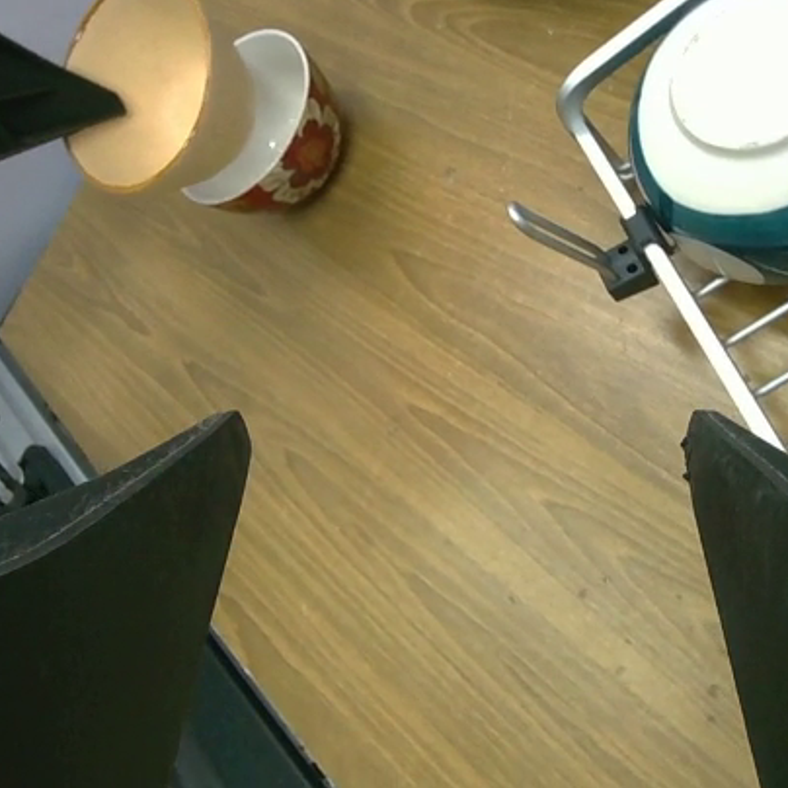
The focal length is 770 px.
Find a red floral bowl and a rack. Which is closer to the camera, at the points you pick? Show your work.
Red floral bowl: at (283, 164), depth: about 43.5 cm
Rack: at (634, 266), depth: about 31.5 cm
Comparison: 31.5 < 43.5
Answer: rack
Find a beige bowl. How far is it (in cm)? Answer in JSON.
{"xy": [149, 43], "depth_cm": 40.8}
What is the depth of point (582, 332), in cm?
38.1
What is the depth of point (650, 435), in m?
0.351
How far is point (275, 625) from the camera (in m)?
0.429
